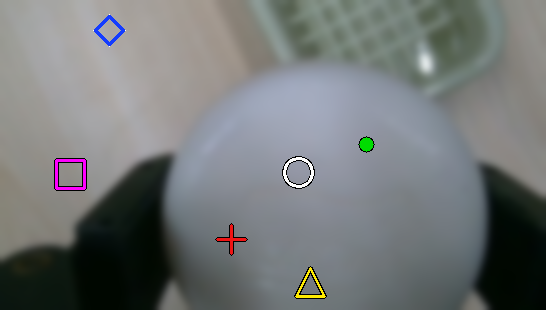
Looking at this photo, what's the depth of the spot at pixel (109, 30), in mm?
180 mm
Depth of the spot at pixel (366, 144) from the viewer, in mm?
66 mm
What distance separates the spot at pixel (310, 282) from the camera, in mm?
69 mm
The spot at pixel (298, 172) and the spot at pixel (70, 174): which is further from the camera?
The spot at pixel (70, 174)
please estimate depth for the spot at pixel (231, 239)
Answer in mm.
71 mm
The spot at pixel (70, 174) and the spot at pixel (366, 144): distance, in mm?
166 mm
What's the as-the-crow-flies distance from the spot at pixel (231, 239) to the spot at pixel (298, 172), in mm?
18 mm
